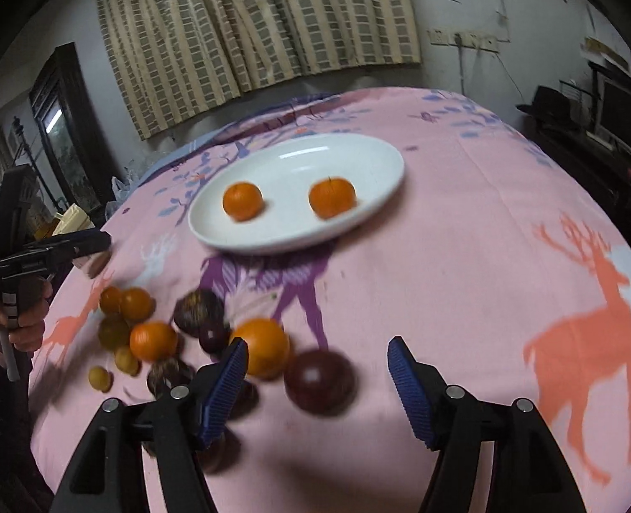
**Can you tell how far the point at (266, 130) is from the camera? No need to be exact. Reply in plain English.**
The distance between the camera and the point at (266, 130) comes out to 601 millimeters.

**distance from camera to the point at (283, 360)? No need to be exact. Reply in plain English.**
Along the camera's viewing axis, the point at (283, 360) is 144 millimeters out.

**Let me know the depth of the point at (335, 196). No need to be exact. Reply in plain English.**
Seen from the camera, the point at (335, 196) lies at a depth of 227 millimeters.

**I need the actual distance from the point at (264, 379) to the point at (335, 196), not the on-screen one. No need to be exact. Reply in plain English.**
In the real scene, the point at (264, 379) and the point at (335, 196) are separated by 161 millimeters, point to point.

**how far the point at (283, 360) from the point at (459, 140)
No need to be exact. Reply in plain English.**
The real-world distance between the point at (283, 360) and the point at (459, 140) is approximately 382 millimeters.

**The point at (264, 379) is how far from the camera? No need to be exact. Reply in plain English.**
The point at (264, 379) has a depth from the camera of 152 millimeters.

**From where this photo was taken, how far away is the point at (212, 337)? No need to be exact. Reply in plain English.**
The depth at the point at (212, 337) is 162 millimeters.

